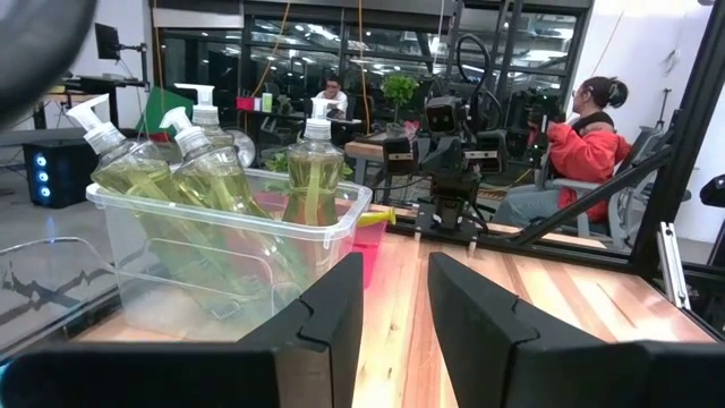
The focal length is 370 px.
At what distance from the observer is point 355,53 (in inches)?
182.98

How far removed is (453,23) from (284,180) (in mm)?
4572

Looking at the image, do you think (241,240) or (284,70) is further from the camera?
(284,70)

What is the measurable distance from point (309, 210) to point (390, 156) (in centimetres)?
24.8

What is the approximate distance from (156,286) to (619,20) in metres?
4.705

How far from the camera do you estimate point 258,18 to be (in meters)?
4.804

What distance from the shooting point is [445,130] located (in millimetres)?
571

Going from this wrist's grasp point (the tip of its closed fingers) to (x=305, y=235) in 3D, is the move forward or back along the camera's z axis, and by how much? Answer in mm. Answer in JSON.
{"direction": "forward", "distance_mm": 184}

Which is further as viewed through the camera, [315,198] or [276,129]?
[276,129]

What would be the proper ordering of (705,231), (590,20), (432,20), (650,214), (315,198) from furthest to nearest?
1. (432,20)
2. (590,20)
3. (705,231)
4. (650,214)
5. (315,198)

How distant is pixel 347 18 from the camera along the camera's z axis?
14.954 ft

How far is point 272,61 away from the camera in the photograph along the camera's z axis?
4870 mm

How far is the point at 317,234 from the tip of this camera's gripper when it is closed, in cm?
19.1

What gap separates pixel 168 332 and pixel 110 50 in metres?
4.399

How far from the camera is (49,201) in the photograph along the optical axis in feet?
9.523

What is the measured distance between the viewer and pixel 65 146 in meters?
2.883

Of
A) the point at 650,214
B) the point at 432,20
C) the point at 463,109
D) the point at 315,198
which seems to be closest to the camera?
the point at 315,198

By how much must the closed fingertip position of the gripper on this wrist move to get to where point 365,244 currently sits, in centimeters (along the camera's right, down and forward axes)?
(-1.0, 3.1, 39.6)

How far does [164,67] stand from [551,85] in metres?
5.267

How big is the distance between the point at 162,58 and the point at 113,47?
1.791m

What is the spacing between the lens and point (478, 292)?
0.075 metres

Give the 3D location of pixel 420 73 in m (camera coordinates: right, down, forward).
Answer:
(0.699, -1.684, 4.584)

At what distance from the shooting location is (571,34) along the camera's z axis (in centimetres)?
412.9

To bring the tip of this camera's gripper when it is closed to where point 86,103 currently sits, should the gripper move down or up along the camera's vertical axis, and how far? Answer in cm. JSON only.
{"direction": "up", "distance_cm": 11.4}

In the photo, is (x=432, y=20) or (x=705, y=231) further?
(x=432, y=20)

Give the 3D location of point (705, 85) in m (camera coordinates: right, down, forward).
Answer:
(0.534, -0.192, 0.570)

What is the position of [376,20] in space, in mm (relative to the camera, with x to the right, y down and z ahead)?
(145, -2320, 4537)
